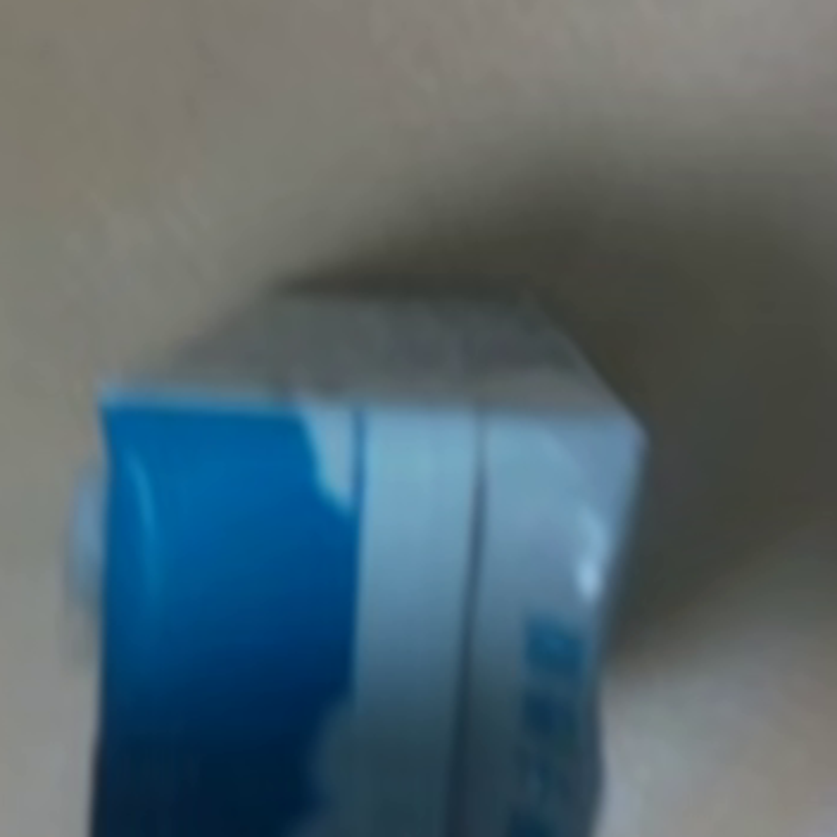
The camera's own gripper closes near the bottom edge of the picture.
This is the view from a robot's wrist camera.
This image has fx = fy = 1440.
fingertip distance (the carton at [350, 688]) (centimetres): 2.0
